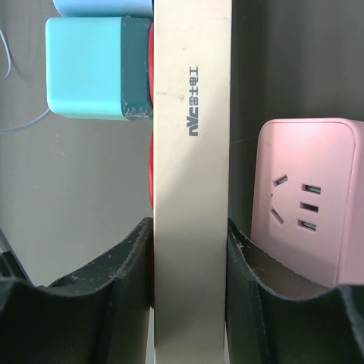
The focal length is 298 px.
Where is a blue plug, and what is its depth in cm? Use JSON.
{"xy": [91, 70], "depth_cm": 12.4}
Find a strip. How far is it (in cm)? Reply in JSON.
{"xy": [189, 136], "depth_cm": 11.0}
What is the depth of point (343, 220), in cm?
9.1
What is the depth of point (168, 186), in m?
0.112
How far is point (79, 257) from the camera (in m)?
0.297
